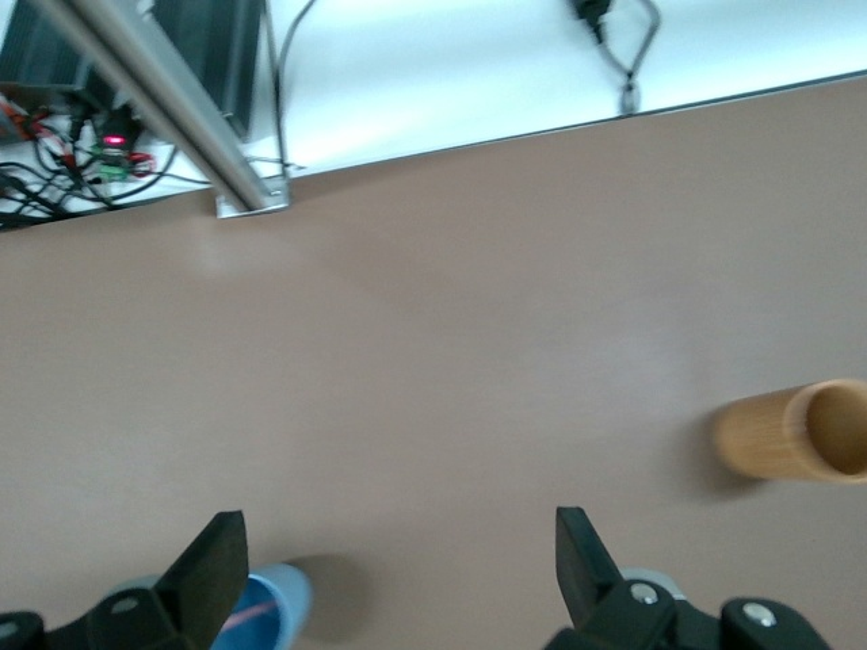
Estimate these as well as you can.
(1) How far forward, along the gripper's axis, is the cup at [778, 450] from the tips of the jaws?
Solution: 26.1 cm
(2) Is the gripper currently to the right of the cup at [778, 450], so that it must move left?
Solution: No
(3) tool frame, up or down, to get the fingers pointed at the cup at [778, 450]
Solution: Down
